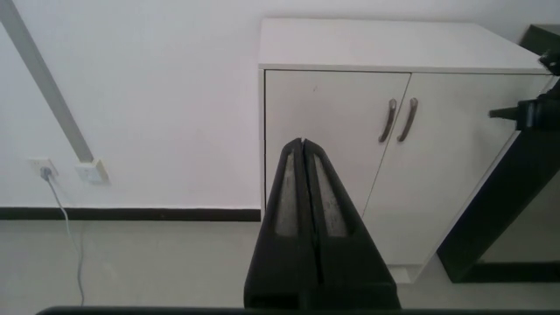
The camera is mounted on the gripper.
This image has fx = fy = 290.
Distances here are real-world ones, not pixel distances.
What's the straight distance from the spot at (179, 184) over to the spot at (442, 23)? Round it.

approximately 1.01 m

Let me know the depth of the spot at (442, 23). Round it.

approximately 0.75 m

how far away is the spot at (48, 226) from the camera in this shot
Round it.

approximately 1.21 m

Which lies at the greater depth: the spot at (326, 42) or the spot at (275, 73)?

the spot at (326, 42)

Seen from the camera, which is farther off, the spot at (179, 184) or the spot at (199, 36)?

the spot at (179, 184)

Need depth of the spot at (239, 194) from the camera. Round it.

approximately 1.17 m

